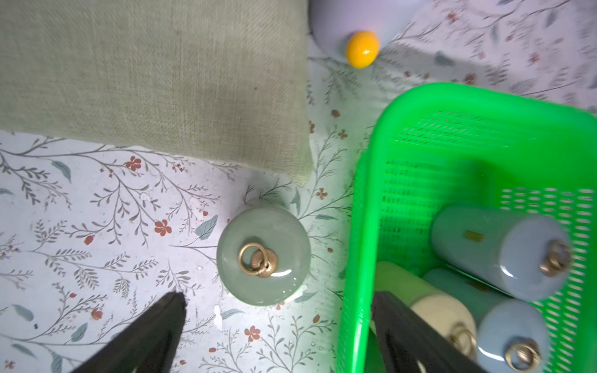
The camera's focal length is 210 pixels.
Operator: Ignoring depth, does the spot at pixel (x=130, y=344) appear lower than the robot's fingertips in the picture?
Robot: Yes
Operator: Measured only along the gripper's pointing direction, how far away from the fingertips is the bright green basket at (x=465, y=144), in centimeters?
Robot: About 17.5 cm
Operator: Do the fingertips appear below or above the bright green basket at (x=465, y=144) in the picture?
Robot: Below
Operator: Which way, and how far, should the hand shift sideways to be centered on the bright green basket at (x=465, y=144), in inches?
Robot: Right: 8.3 in
